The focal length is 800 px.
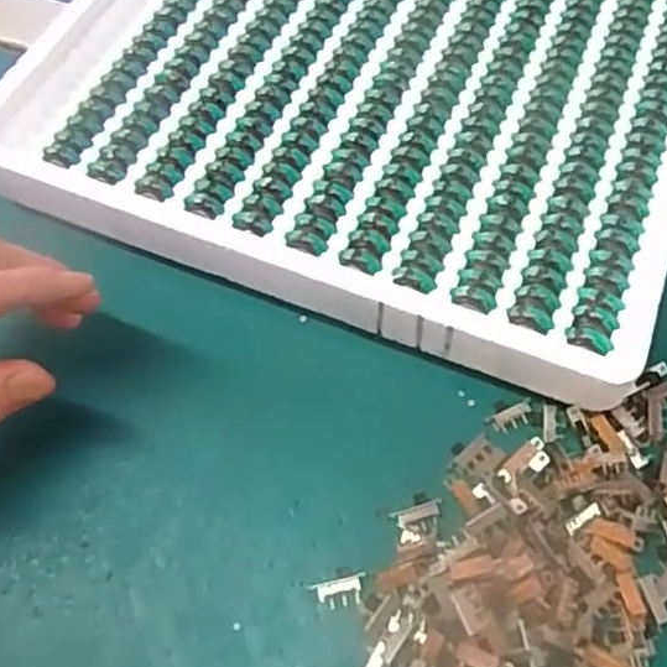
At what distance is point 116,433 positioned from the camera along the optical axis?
35.6cm

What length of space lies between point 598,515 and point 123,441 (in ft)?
0.647

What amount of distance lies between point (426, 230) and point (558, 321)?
6.8 cm

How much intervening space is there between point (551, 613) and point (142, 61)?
313 millimetres

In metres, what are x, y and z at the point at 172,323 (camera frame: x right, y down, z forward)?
(-0.074, -0.006, 0.376)

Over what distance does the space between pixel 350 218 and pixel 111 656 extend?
0.639 feet

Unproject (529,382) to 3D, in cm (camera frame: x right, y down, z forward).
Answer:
(8.1, 2.0, 33.0)

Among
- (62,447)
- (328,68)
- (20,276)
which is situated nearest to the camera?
(20,276)

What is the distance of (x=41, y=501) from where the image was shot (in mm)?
346

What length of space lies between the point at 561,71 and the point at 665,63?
0.178ft

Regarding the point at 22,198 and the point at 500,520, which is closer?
the point at 500,520

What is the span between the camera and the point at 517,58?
0.390 metres

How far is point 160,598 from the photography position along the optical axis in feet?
1.074

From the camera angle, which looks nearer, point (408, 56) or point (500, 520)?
point (500, 520)

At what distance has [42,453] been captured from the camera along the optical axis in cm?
35.5

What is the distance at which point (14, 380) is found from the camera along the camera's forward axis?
30.3 centimetres

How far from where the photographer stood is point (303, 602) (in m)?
0.320

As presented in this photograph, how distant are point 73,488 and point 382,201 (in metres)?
0.178

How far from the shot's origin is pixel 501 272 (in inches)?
13.17

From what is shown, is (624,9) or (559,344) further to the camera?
(624,9)

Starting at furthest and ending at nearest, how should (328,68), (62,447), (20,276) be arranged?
(328,68) → (62,447) → (20,276)

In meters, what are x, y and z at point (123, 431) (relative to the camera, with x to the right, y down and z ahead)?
(-0.090, 0.040, 0.356)

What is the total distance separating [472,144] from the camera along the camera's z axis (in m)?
0.366
